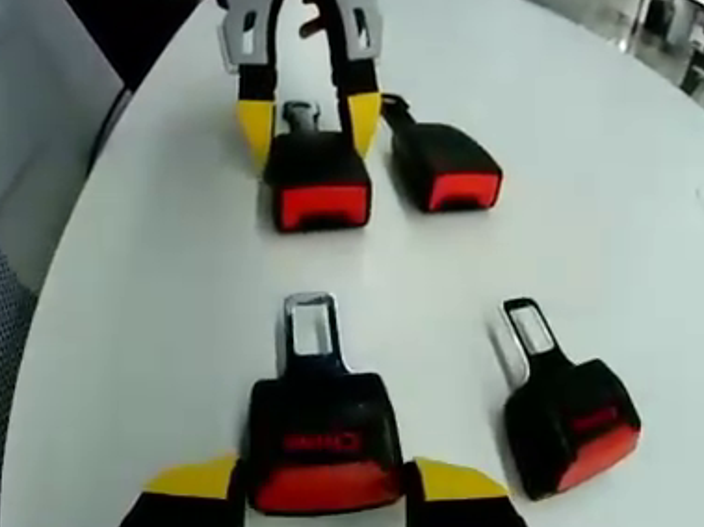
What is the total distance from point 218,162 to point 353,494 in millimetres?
220

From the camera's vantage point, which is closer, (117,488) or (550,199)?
(117,488)

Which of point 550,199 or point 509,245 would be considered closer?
point 509,245

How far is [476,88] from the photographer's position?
37.6 cm

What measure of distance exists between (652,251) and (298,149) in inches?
10.40

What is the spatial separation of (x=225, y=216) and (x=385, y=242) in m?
0.091

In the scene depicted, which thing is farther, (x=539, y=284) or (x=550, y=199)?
(x=550, y=199)

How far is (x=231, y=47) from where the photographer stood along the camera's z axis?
0.197 m

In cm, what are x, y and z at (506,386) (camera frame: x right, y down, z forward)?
(6.9, 5.4, 15.9)

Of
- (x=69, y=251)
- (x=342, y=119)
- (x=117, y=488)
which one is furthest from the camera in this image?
(x=342, y=119)

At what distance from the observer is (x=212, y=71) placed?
1.202ft

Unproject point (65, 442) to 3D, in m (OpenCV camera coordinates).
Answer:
(-0.117, 0.075, 0.119)

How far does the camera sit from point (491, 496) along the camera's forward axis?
0.080m

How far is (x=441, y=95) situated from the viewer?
1.148 ft

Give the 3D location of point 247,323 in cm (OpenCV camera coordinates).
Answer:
(-4.6, 2.7, 17.0)

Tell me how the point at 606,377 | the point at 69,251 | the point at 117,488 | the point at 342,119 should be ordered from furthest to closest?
the point at 342,119, the point at 69,251, the point at 606,377, the point at 117,488

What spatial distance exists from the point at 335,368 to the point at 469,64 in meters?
0.431

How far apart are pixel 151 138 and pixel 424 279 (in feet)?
0.763

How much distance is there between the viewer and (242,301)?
177mm

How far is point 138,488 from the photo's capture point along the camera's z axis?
11.4 centimetres

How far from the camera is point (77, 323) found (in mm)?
157

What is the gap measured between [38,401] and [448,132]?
0.278 meters

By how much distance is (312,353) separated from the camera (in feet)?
0.507
